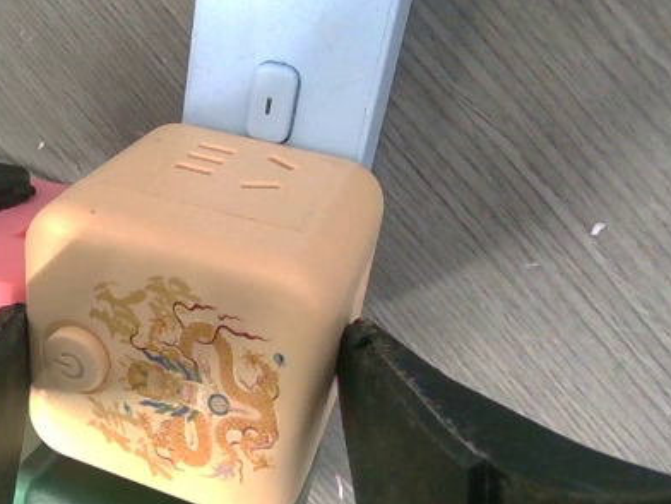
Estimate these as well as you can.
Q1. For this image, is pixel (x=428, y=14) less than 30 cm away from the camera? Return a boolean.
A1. True

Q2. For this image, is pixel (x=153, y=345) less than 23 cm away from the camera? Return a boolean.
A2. True

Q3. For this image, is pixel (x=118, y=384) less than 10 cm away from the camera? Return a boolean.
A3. False

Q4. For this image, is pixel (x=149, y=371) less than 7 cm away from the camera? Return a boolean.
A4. False

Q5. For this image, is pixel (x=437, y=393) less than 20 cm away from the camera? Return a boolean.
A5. True

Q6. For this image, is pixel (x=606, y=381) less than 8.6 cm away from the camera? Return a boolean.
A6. False

